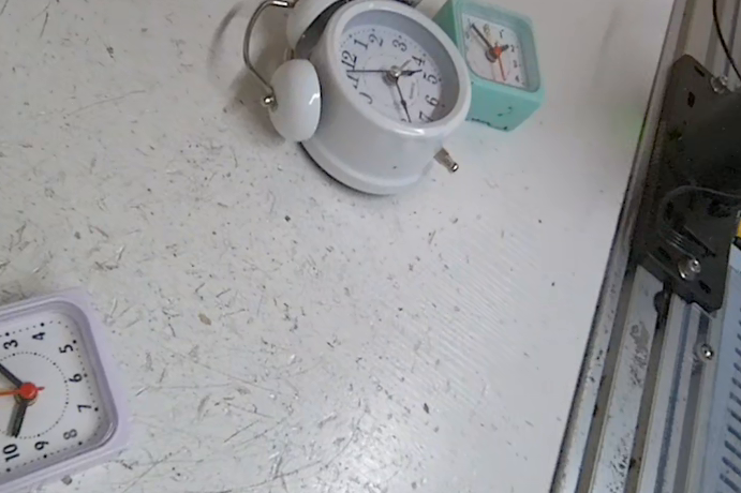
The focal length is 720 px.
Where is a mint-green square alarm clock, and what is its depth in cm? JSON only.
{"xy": [497, 36], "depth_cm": 42.5}
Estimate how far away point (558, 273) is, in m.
0.414
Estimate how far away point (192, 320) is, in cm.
31.0
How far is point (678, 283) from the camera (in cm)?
44.3
